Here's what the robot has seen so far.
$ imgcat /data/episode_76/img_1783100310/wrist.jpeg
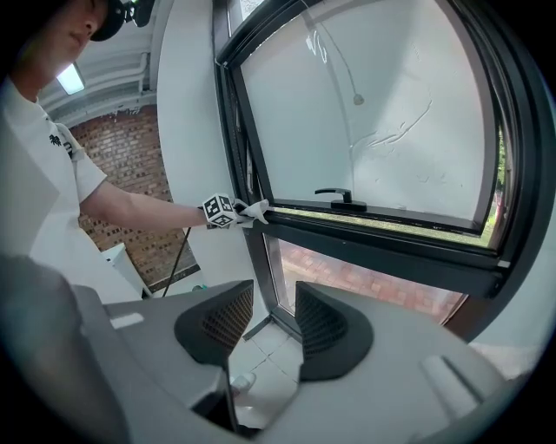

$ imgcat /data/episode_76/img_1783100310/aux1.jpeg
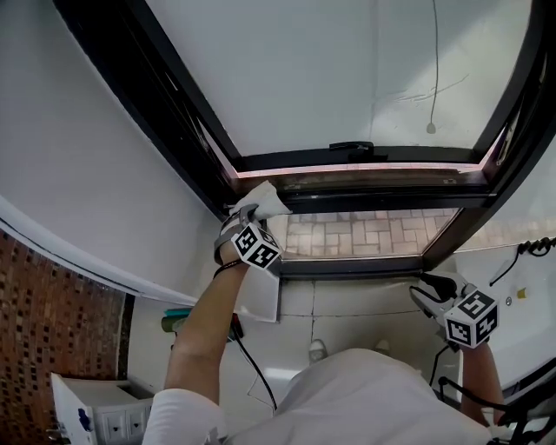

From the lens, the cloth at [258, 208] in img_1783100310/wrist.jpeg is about 0.463m away.
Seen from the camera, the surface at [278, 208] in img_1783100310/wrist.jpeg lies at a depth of 0.557m.
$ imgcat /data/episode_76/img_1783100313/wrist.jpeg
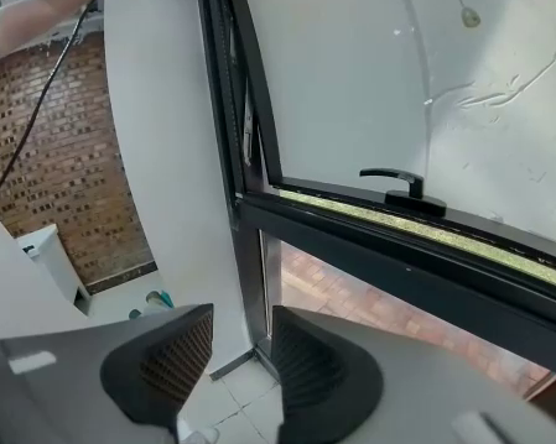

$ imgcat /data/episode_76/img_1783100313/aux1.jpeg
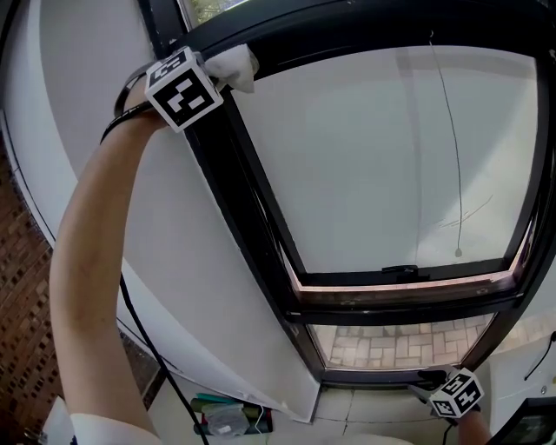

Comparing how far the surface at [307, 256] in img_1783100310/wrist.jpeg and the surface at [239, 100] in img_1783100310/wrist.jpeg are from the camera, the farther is the surface at [307, 256] in img_1783100310/wrist.jpeg.
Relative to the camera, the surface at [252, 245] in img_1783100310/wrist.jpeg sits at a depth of 0.667m.
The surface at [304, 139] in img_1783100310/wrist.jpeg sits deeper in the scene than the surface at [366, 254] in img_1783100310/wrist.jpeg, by 0.126m.
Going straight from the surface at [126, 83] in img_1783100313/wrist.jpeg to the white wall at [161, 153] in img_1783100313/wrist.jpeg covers 0.193m.
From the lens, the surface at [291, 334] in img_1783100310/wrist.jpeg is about 0.726m away.
